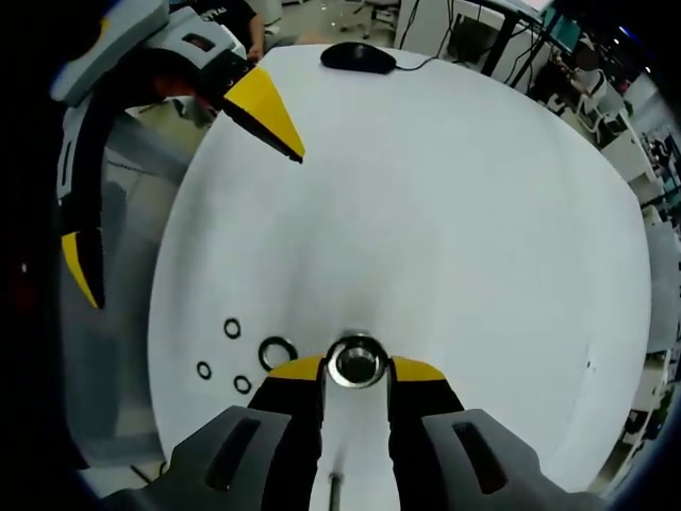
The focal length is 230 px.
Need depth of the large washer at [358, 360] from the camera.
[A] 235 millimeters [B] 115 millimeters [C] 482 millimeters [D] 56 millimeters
B
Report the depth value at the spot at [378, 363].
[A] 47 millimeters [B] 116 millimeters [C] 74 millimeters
B
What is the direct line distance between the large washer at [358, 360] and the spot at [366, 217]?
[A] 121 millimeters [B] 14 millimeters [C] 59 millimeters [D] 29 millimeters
A
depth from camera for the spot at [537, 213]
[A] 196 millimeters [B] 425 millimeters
A
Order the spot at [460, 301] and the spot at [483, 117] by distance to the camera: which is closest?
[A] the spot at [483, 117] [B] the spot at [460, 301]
B
